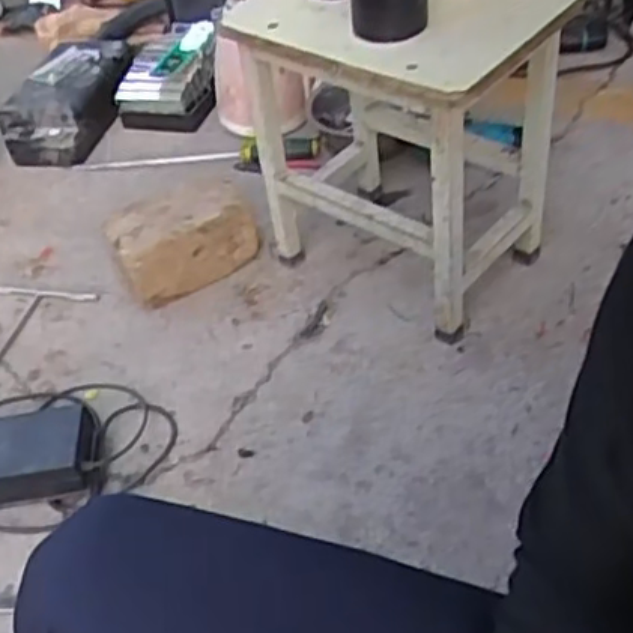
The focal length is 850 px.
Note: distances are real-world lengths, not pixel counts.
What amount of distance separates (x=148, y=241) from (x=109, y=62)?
0.54m

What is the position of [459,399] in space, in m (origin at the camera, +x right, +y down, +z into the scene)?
(0.166, 0.097, 1.000)

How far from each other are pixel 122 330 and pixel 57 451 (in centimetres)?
26.1

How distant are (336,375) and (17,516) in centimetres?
40.6

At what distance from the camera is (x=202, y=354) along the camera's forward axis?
108.9 centimetres

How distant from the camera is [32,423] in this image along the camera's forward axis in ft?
3.14

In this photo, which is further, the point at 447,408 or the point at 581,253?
the point at 581,253

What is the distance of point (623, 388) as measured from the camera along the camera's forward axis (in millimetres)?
268

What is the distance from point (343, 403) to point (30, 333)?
0.44 metres

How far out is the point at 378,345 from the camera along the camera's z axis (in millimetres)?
1069

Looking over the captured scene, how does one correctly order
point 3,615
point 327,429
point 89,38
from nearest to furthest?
point 3,615 → point 327,429 → point 89,38

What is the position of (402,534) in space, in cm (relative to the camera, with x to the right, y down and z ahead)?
(9.0, 22.9, 88.6)

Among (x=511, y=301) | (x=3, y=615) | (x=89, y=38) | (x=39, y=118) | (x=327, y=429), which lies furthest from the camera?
(x=89, y=38)

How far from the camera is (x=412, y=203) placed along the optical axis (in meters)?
1.28

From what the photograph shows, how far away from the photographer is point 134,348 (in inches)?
43.99

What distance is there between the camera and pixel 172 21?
1634 millimetres

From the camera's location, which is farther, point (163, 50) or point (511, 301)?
point (163, 50)

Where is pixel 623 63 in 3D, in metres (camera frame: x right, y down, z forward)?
(0.511, -0.419, 1.486)

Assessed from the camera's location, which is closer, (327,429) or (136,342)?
(327,429)

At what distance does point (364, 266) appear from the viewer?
3.899 ft

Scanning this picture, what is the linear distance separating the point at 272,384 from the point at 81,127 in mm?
628

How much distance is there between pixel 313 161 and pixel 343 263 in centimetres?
23.8

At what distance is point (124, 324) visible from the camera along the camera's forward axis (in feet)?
3.79
